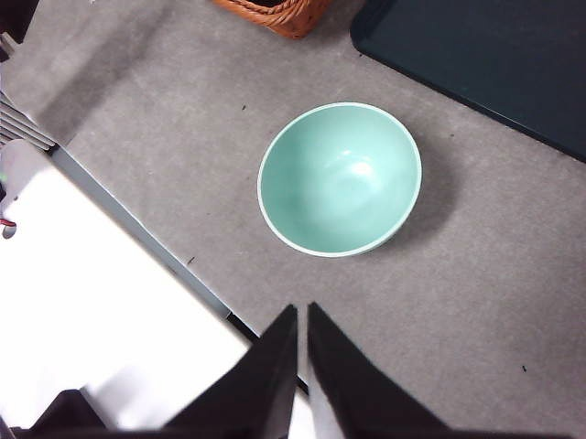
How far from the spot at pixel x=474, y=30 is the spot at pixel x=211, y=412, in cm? roughly 38.5 cm
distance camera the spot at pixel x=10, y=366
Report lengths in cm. roughly 39.7 cm
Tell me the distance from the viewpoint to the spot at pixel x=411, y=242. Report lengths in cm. roughly 32.3 cm
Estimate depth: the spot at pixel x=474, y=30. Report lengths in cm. roughly 35.8 cm
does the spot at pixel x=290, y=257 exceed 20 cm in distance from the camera yep
